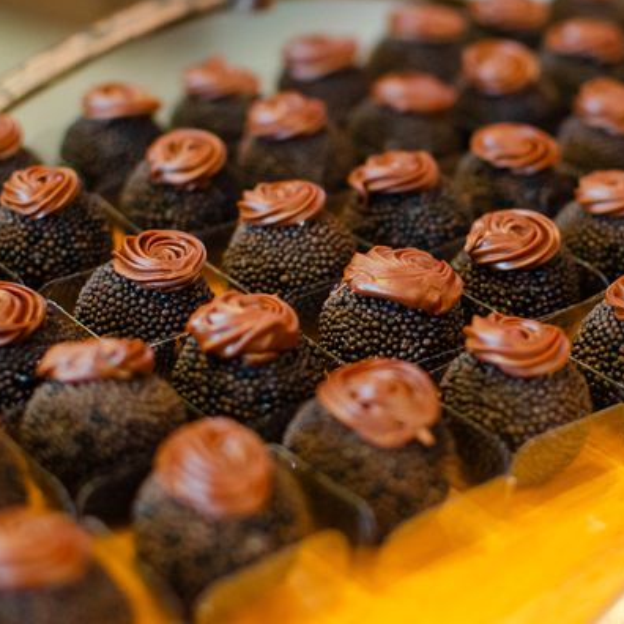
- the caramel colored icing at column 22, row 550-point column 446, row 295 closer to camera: The caramel colored icing at column 22, row 550
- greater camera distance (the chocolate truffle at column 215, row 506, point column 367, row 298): Point column 367, row 298
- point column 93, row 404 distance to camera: 38.8 cm
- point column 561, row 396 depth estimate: 40.9 cm
